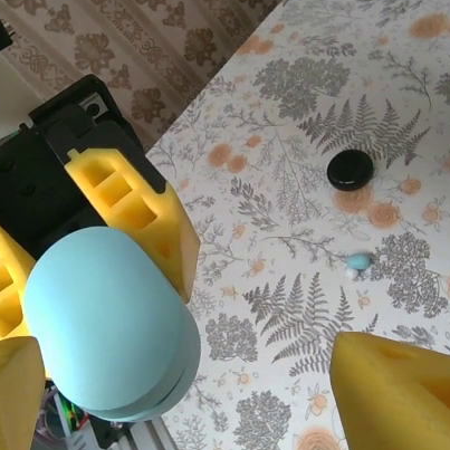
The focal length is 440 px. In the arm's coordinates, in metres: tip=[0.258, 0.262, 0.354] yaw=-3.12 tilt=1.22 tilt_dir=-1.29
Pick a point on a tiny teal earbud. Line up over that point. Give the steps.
Tiny teal earbud: pixel (358, 261)
Going straight down, the gripper lands: below the picture
Error right in the picture ≈ -0.018 m
Error up in the picture ≈ 0.181 m
Picture right, in the arm's axes = (cos(yaw), sin(yaw)) = (cos(-3.12), sin(-3.12)) = (-1.000, -0.022)
Picture up, in the arm's axes = (-sin(yaw), cos(yaw)) = (0.022, -1.000)
Move = error right × picture right + error up × picture up = -0.018 × (-1.000, -0.022) + 0.181 × (0.022, -1.000) = (0.022, -0.181) m
Target = tip + move = (0.258, 0.262) + (0.022, -0.181) = (0.280, 0.081) m
Length of the move = √(0.022² + (-0.181)²) = 0.182 m
Lined up already (within 0.02 m)? 0.182 ≥ 0.02, so no
